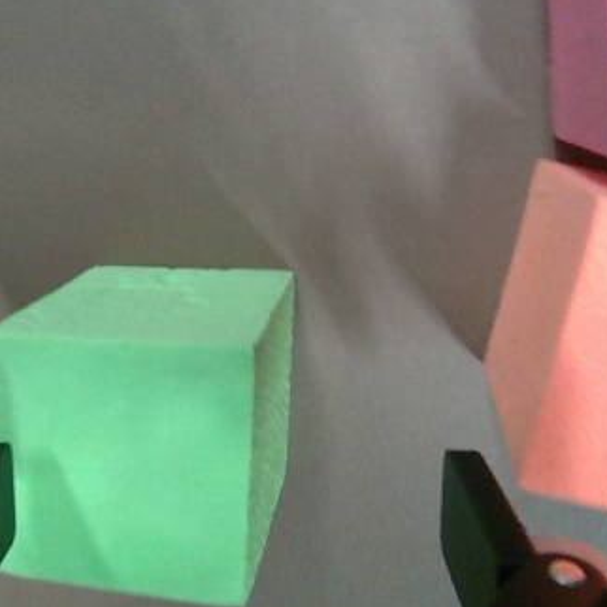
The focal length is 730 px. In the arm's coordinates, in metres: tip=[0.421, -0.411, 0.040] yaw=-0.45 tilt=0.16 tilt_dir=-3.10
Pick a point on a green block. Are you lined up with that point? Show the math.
Green block: pixel (147, 432)
Going straight down, the gripper lands at: (229, 488)
Offset right in the picture ≈ -0.014 m
Offset up in the picture ≈ 0.019 m
Picture right, in the arm's axes = (cos(yaw), sin(yaw)) = (cos(-0.45), sin(-0.45)) = (0.900, -0.435)
Picture up, in the arm's axes = (-sin(yaw), cos(yaw)) = (0.435, 0.900)
Move = offset right * picture right + offset up * picture up = -0.014 * (0.900, -0.435) + 0.019 * (0.435, 0.900) = (-0.004, 0.023) m
Goal = tip + move = (0.421, -0.411) + (-0.004, 0.023) = (0.417, -0.388) m
Length of the move = sqrt((-0.004)^2 + 0.023^2) = 0.023 m
Lined up (within 0.02 m)? 0.023 >= 0.02, so no
